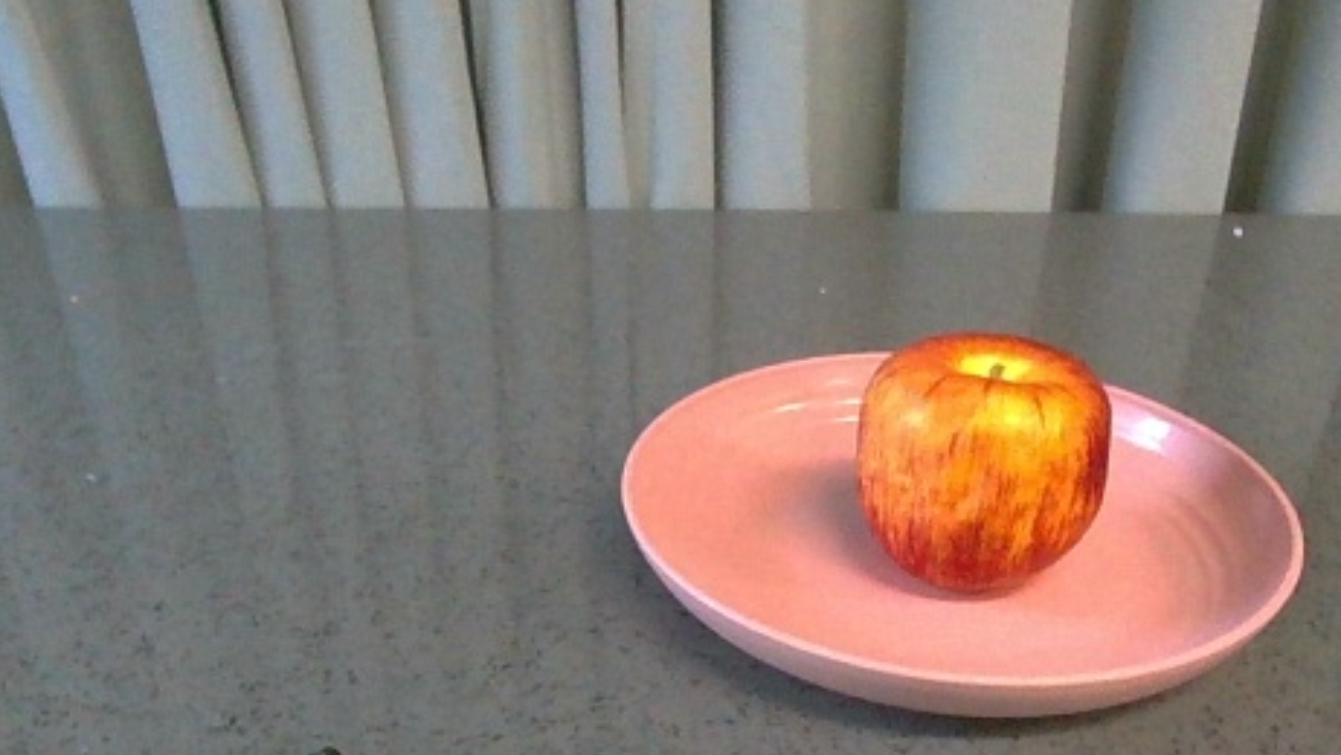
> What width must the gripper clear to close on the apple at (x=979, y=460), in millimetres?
The physical width of the apple at (x=979, y=460) comes out to 66 millimetres.
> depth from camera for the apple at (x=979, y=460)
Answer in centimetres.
The camera is separated from the apple at (x=979, y=460) by 29.2 centimetres.
